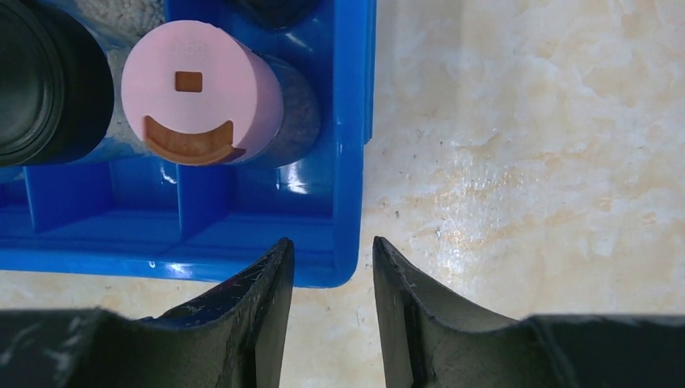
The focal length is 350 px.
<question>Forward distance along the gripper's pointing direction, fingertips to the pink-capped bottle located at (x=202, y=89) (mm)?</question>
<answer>19 millimeters</answer>
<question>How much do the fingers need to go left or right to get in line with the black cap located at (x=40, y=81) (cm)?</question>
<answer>Left 9.6 centimeters</answer>
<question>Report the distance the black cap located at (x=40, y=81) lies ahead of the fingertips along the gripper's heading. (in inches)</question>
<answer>0.9 inches</answer>
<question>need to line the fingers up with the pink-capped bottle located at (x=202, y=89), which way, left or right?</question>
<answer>Left</answer>
